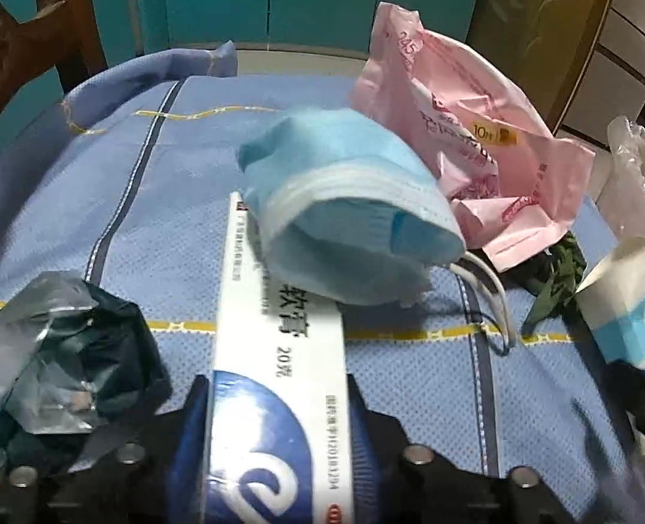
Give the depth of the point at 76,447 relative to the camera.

3.8 inches

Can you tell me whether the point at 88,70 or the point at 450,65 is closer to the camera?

The point at 450,65

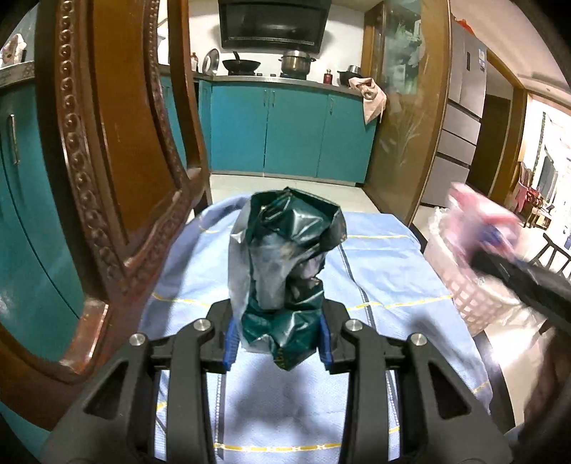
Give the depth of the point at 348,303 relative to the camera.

9.8 inches

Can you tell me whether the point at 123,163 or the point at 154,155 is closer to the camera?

The point at 123,163

